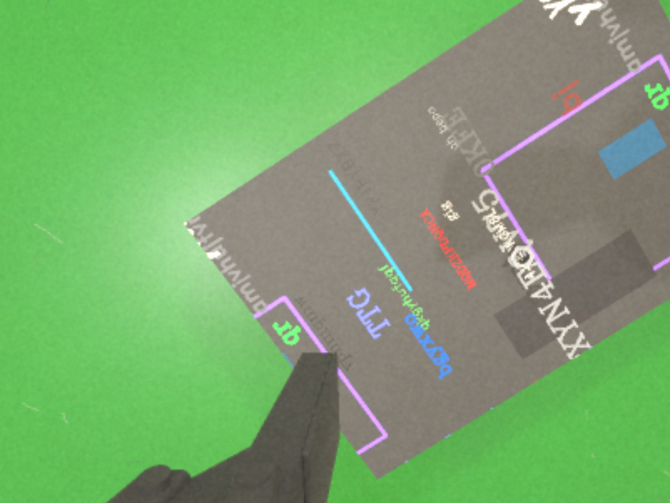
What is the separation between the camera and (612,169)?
7.22 inches

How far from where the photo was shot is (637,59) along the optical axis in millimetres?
170

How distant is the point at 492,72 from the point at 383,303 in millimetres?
111

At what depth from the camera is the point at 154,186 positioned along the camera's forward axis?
0.781ft

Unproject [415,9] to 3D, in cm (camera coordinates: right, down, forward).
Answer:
(3.8, -11.3, 20.1)

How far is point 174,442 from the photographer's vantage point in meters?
0.273

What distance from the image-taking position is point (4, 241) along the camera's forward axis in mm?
254

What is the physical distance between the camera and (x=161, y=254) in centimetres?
24.7

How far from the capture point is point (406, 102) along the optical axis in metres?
0.188

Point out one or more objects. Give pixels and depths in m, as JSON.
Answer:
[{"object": "nut", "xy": [525, 261], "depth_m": 0.195}, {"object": "book", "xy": [480, 176], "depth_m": 0.192}]

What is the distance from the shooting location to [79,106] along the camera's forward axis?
23.2cm

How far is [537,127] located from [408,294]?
3.66 inches

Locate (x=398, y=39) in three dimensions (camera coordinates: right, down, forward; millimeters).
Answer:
(30, -100, 206)
